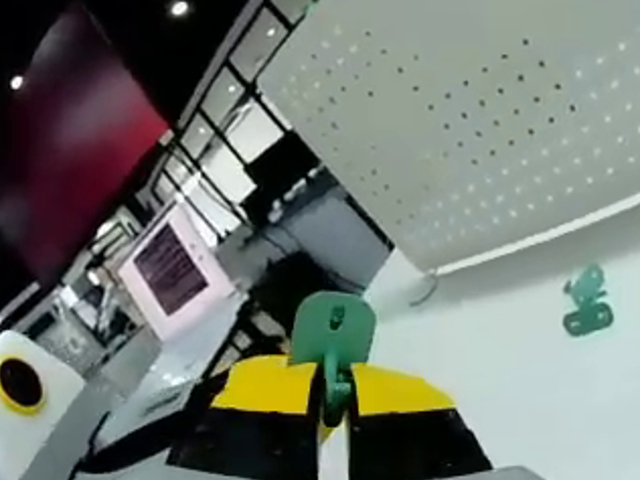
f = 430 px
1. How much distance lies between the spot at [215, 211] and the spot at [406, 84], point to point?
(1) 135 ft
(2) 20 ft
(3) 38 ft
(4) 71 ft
2
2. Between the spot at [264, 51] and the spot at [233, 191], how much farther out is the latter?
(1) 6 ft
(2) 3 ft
1
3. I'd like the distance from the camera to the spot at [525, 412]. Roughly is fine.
1 ft
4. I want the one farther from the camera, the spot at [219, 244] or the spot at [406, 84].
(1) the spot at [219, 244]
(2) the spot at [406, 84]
1
